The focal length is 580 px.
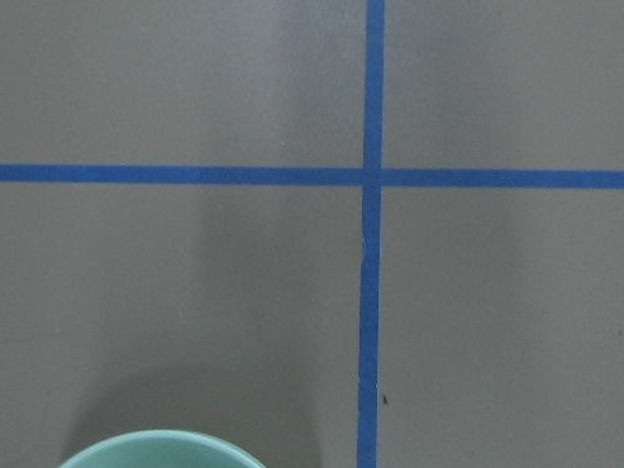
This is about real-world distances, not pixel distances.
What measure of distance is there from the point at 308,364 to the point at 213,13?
0.661ft

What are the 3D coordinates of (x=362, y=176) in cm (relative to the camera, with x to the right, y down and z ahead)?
(2.7, -3.1, 31.6)

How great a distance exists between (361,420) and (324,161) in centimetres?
13.8

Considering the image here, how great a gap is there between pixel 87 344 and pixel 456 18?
267 mm

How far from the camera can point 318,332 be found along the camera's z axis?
30.7cm

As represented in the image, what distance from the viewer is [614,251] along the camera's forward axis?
1.005ft

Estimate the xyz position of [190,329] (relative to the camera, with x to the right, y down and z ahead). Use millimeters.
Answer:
(-65, 51, 310)

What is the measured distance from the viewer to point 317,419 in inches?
11.85

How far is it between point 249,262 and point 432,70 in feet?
0.47

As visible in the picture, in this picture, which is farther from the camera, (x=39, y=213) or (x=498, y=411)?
(x=39, y=213)

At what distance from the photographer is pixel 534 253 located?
308 millimetres

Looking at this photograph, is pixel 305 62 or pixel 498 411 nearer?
pixel 498 411

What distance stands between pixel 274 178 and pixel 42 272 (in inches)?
5.35

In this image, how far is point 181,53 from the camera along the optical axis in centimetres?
32.8

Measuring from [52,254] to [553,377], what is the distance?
0.27 metres

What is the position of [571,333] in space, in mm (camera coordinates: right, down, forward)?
(134, 52, 302)

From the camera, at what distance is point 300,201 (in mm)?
316

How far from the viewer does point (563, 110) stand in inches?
12.43

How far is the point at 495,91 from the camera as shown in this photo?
1.044 ft

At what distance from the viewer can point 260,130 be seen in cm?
32.1
